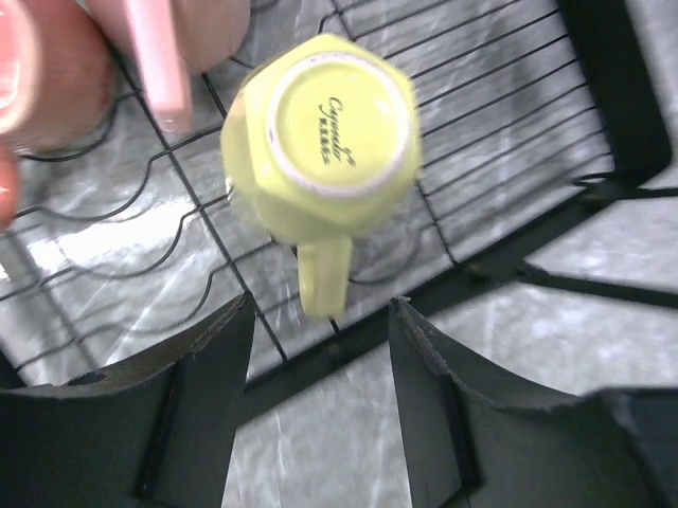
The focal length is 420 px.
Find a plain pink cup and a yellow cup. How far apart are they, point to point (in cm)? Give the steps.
Plain pink cup: at (177, 37), depth ≈ 16.2 cm
Yellow cup: at (321, 145), depth ≈ 13.4 cm
Offset in the image plane ≈ 7.7 cm
Depth offset = 16.2 - 13.4 = 2.8 cm
Distance = sqrt(offset in the image plane^2 + depth offset^2) = sqrt(7.7^2 + 2.8^2) = 8.2 cm
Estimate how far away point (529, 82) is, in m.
0.306
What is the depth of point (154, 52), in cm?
16.1
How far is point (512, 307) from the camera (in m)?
0.314
